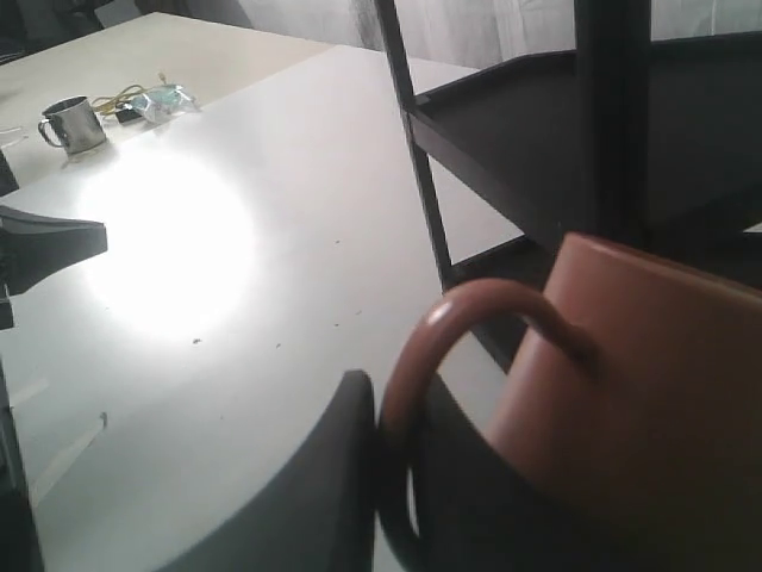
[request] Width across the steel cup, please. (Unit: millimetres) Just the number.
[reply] 104
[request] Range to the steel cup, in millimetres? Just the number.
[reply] 1127
